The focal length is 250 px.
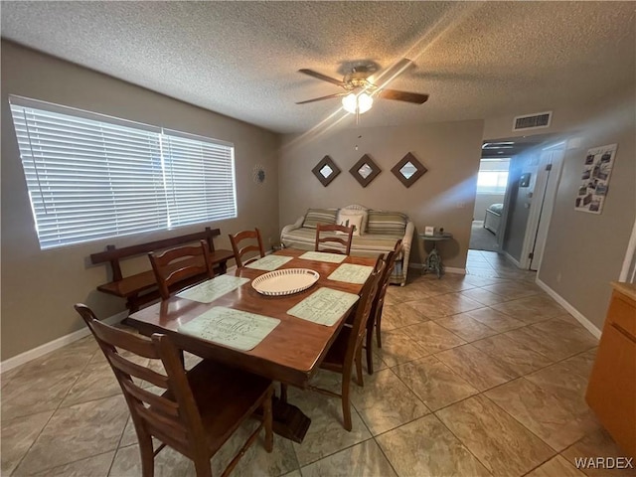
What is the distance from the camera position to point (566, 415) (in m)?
1.57

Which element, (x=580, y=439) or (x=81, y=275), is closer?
(x=580, y=439)

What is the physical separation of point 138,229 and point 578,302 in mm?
4739

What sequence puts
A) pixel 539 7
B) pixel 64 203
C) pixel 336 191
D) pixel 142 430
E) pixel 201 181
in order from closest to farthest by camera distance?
pixel 142 430 → pixel 539 7 → pixel 64 203 → pixel 201 181 → pixel 336 191

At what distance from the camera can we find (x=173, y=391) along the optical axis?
2.64ft

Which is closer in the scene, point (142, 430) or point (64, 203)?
point (142, 430)

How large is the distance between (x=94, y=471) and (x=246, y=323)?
1.08 metres

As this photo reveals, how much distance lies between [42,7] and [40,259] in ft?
5.67

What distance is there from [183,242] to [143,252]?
19.9 inches

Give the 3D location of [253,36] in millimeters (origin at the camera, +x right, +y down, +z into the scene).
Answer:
(-423, -1335, 1680)

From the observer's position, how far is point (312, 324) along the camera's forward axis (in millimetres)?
1198

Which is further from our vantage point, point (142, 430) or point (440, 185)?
point (440, 185)

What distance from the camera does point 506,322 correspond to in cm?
262

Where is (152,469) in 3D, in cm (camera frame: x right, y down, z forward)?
(-71, 99, 109)

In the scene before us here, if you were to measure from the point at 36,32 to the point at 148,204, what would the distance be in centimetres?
150

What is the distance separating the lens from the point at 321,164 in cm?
471

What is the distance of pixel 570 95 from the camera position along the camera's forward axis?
2643 mm

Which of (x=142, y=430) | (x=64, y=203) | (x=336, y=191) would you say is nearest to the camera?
(x=142, y=430)

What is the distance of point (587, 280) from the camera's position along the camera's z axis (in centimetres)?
258

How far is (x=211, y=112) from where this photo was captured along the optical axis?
3.45 meters

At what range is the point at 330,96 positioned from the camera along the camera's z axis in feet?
7.12

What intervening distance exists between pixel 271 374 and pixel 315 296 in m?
0.57

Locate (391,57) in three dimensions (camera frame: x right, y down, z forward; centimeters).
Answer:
(55, -135, 190)
